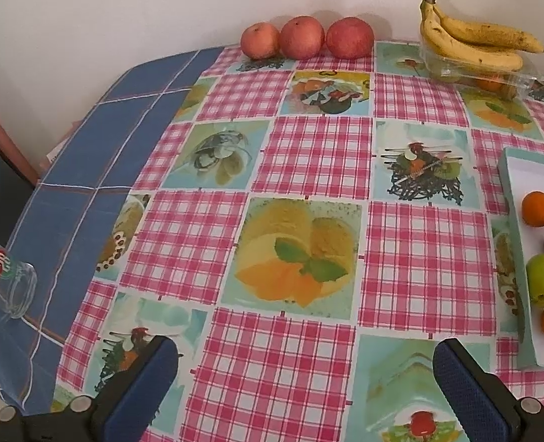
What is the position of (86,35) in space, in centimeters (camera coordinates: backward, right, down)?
(-58.4, -49.0, -48.6)

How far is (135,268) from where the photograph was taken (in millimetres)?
303

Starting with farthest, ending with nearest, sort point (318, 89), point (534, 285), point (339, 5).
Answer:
1. point (339, 5)
2. point (318, 89)
3. point (534, 285)

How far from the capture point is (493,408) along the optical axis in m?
0.052

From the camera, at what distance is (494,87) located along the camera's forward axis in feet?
1.106

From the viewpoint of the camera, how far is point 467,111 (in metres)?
0.323

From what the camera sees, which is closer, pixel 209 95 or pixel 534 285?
pixel 534 285

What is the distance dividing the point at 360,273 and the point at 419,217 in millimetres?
80

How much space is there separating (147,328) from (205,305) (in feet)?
0.212

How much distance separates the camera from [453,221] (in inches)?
10.04

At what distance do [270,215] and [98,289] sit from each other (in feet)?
0.686

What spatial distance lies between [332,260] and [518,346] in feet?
0.603

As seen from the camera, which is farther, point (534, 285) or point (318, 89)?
point (318, 89)

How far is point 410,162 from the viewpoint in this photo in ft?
0.998

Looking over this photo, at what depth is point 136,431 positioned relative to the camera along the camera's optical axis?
6.7 cm

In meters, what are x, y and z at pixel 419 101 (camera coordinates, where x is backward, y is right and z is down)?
(-0.348, 0.186, -0.160)

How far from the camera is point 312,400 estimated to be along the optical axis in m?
0.198
